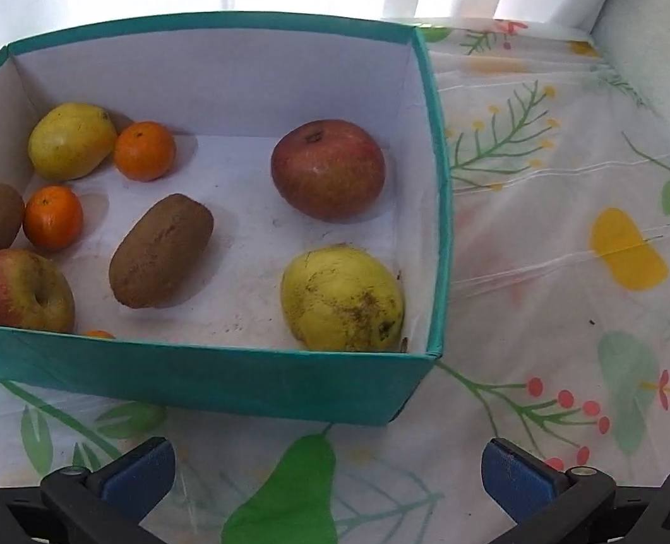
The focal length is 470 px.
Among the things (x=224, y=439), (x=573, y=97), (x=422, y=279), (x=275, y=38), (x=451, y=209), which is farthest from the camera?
(x=573, y=97)

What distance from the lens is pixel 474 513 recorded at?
220mm

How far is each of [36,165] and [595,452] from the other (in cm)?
41.4

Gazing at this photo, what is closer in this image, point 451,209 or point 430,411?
point 451,209

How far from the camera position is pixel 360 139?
26.6 cm

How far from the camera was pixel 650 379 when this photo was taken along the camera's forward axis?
26.3 cm

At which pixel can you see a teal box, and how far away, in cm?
(192, 375), 17.4 cm

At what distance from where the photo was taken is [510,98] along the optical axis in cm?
37.6

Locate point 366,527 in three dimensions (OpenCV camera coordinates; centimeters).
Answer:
(1.7, 13.0, 21.5)

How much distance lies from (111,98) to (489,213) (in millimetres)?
280

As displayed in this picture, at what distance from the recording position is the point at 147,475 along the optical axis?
0.330 feet

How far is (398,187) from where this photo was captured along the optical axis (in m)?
0.296

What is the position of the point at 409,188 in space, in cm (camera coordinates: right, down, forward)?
(4.2, -4.7, 26.0)

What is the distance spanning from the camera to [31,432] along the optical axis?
0.224m

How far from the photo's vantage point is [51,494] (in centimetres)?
6.8

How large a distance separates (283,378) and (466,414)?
127 millimetres

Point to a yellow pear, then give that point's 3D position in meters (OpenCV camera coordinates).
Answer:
(341, 300), at (0.003, 0.013, 0.217)

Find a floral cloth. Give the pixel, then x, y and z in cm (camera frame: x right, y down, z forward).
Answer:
(604, 284), at (19.0, 0.4, 29.4)

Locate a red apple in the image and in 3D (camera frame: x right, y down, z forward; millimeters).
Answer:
(327, 170), at (-4, -57, 260)

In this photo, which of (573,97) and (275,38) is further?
(573,97)

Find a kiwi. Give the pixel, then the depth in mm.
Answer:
(160, 250), 246 mm

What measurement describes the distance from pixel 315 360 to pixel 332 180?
0.450 feet
